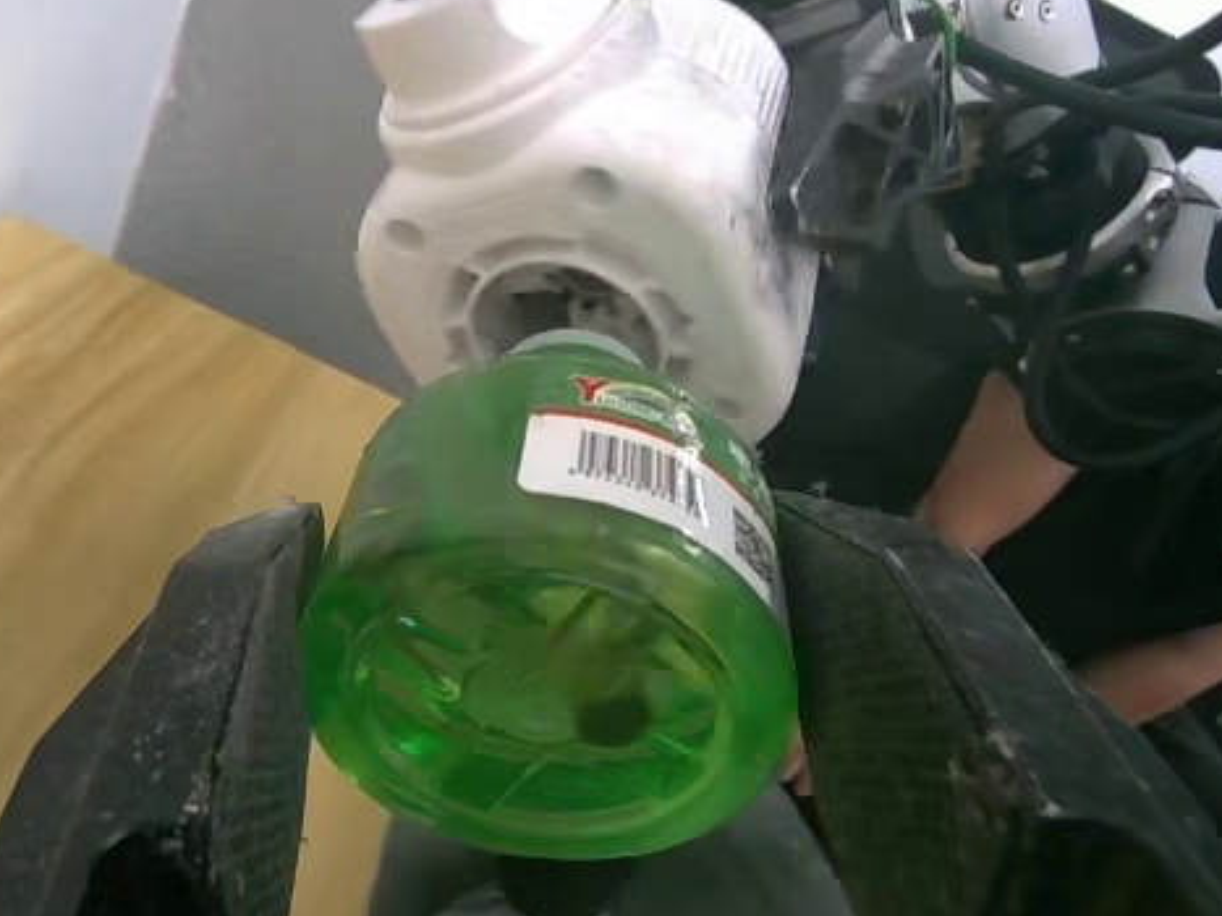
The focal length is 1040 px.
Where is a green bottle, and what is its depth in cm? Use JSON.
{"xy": [553, 668], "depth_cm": 8.7}
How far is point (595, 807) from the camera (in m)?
0.095
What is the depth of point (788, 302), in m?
0.129
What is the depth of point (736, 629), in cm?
8.0
